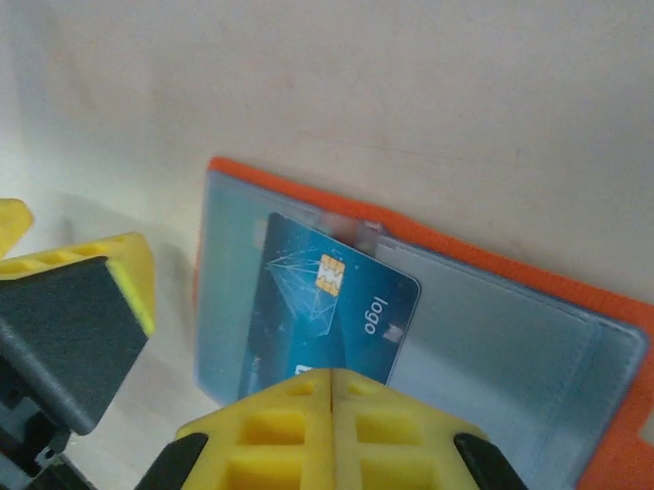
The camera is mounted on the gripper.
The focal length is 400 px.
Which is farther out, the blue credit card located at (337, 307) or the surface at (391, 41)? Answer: the blue credit card located at (337, 307)
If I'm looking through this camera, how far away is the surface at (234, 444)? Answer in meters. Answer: approximately 0.062 m
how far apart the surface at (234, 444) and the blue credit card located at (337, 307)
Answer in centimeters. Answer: approximately 6.9 cm
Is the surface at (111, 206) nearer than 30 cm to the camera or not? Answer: yes
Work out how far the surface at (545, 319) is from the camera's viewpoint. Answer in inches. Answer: approximately 3.6 in
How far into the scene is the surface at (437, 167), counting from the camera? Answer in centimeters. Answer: approximately 10.6 cm
